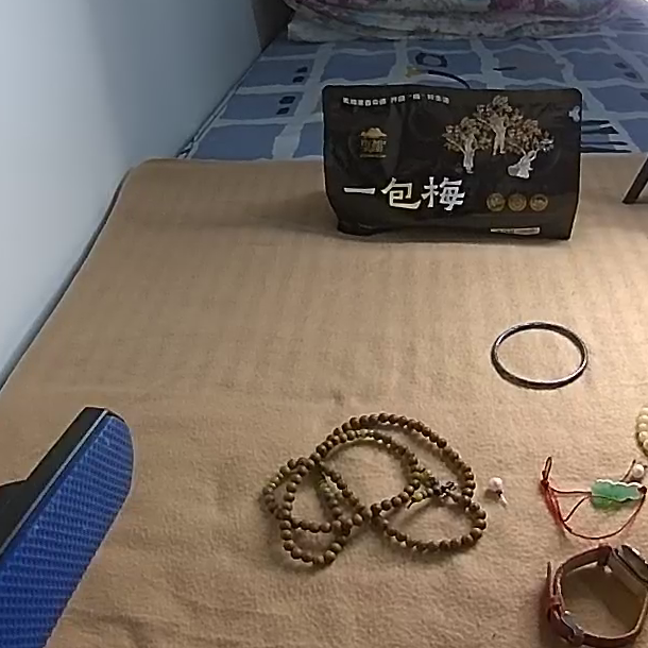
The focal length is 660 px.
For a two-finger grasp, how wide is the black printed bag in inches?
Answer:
About 5.2 inches across.
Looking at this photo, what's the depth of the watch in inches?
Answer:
Approximately 12.1 inches.
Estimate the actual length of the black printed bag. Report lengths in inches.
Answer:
I'd put the black printed bag at 9.3 inches.
